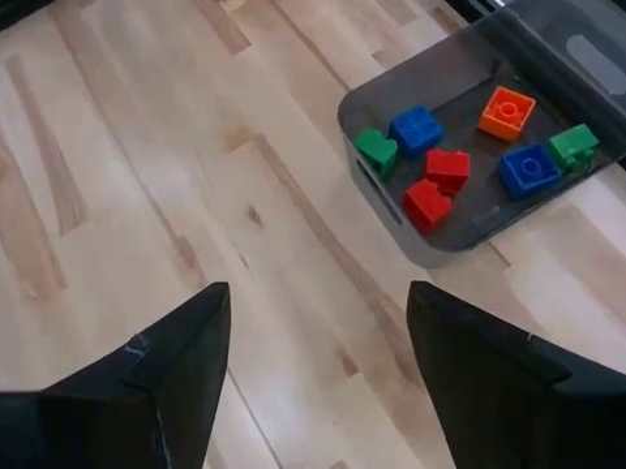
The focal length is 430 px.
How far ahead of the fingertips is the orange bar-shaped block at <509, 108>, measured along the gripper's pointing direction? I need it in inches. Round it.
roughly 10 inches
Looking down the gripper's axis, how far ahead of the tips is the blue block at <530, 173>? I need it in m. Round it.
roughly 0.23 metres
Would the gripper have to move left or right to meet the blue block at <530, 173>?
right
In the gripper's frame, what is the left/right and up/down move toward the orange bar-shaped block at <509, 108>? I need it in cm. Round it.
right by 17 centimetres; up by 3 centimetres
